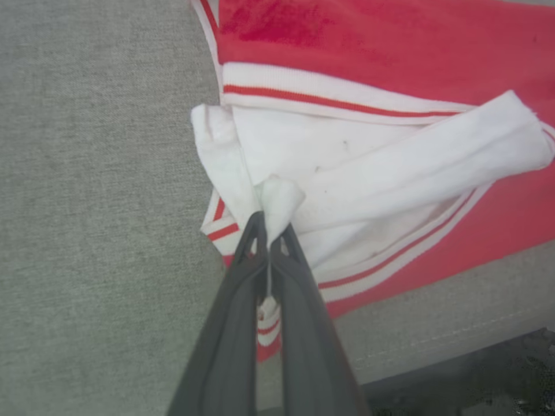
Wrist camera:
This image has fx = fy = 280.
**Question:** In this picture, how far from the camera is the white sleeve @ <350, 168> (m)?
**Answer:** 0.125 m.

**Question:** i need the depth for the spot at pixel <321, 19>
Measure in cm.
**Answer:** 14.6 cm.

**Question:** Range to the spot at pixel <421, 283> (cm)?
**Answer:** 14.5 cm.

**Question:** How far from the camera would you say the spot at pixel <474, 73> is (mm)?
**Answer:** 157 mm.

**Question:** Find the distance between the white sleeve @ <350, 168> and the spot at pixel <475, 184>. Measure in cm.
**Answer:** 5.7 cm.

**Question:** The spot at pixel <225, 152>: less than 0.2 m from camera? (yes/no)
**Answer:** Yes.

